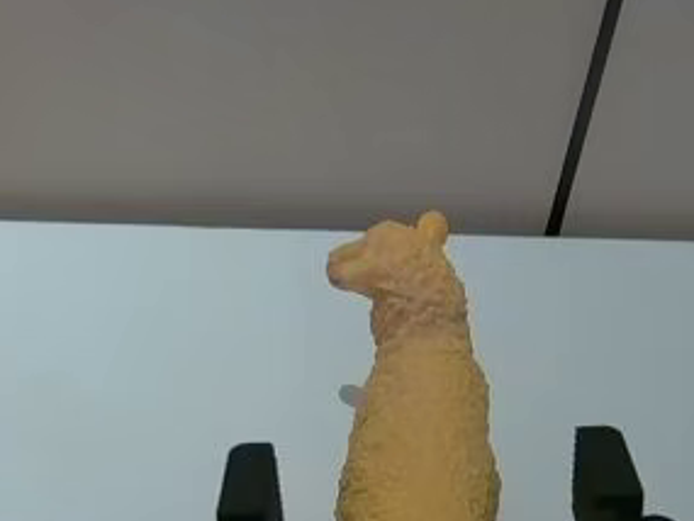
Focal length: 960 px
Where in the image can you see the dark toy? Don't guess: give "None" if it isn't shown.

None

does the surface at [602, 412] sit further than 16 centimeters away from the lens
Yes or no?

Yes

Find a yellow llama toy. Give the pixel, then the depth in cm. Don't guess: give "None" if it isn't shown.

[415, 439], 16.9 centimeters

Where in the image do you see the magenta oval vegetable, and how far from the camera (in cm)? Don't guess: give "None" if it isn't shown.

None

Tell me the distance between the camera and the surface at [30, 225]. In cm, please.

28.1

